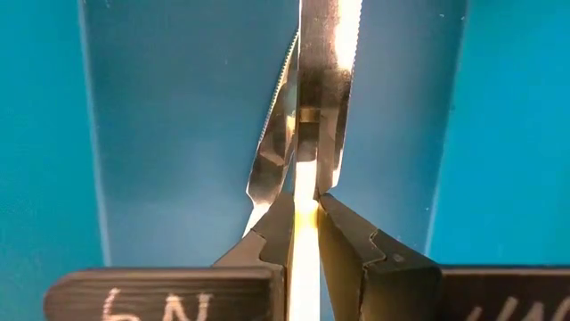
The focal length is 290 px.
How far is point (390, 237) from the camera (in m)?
0.072
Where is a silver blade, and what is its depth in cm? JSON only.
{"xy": [325, 28], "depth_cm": 8.6}
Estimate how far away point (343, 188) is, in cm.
14.3
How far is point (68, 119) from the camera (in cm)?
11.3
